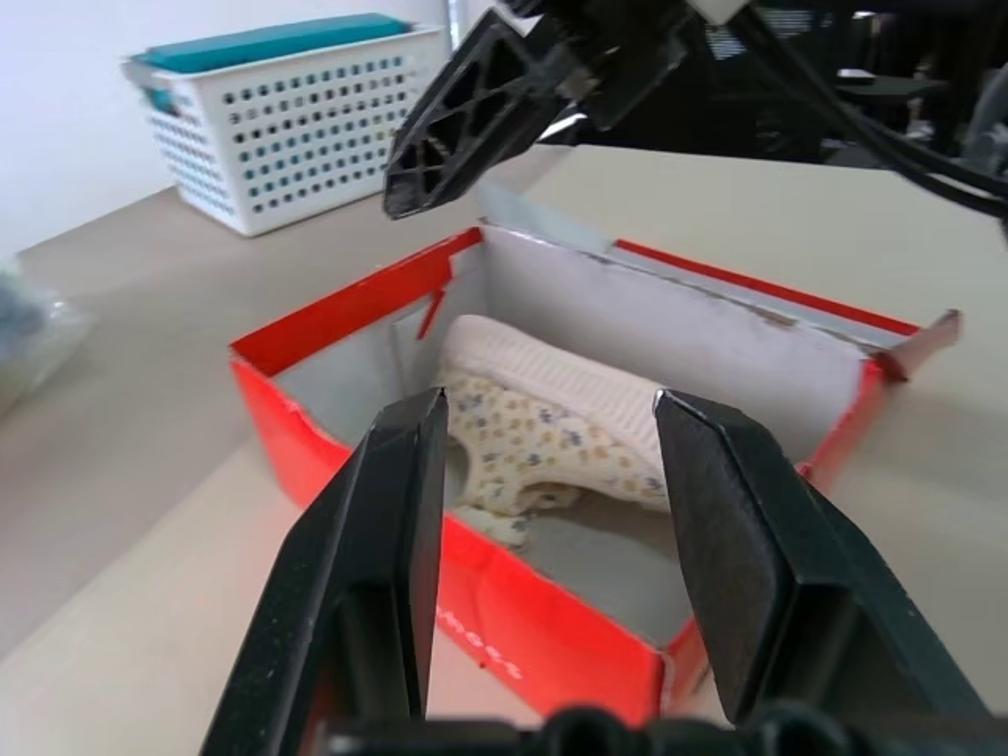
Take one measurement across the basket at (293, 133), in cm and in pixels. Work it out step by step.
True size ≈ 11.8 cm
Opposite edges: (285, 56), (302, 217)
Size in pixels = √((302 − 285)² + (217 − 56)²) = 162 px
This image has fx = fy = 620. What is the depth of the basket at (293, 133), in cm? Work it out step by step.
Distance = focal length × true size ÷ size in pixels = 620 × 11.8 ÷ 162 = 45.2 cm
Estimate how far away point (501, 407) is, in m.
0.247
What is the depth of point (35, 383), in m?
0.344
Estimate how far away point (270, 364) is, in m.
0.240
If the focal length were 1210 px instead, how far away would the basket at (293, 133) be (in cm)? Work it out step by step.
Distance = focal length × true size ÷ size in pixels = 1210 × 11.8 ÷ 162 = 88.1 cm
